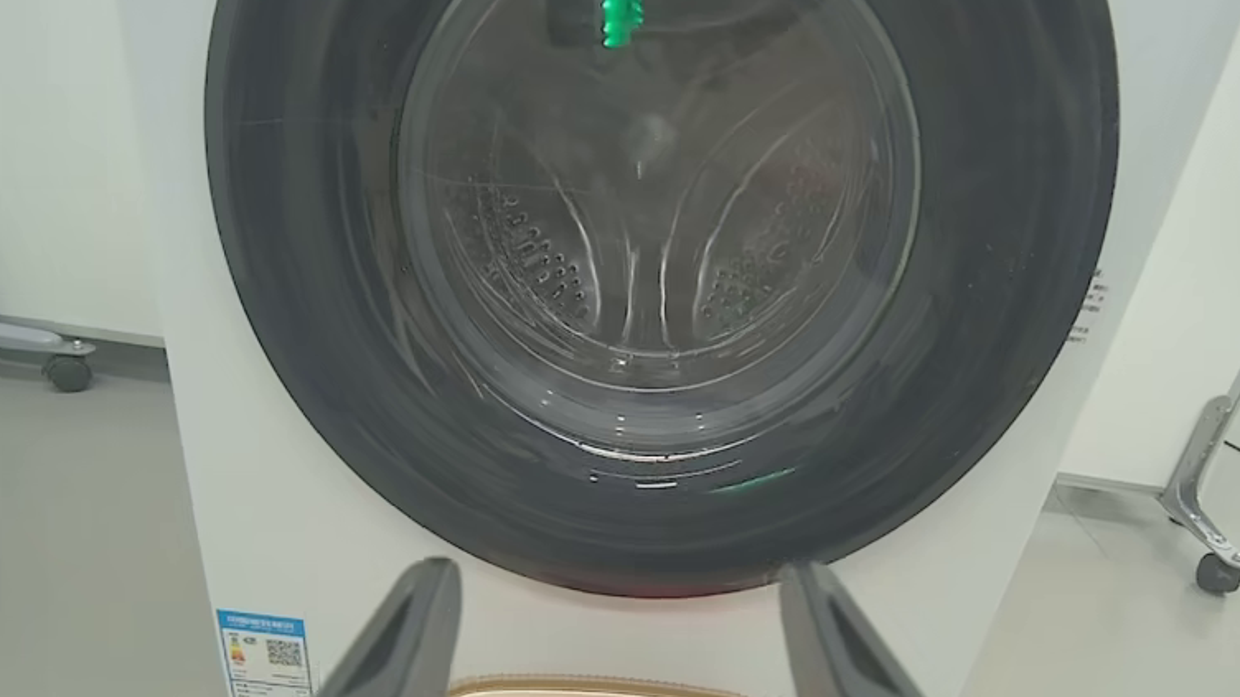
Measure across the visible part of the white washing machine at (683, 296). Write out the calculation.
Real size ≈ 57.3 cm
Edges: (160, 296), (1127, 296)
Size in the image = 1127 - 160 = 967 px
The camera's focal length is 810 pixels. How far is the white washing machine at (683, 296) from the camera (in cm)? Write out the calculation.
Distance from the camera = focal length · real size / size in the image = 810 · 57.3 / 967 = 48.0 cm
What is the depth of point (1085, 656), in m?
0.901
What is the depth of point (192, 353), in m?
0.505
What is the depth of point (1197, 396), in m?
1.102
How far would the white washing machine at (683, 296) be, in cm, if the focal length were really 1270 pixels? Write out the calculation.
Distance from the camera = focal length · real size / size in the image = 1270 · 57.3 / 967 = 75.3 cm
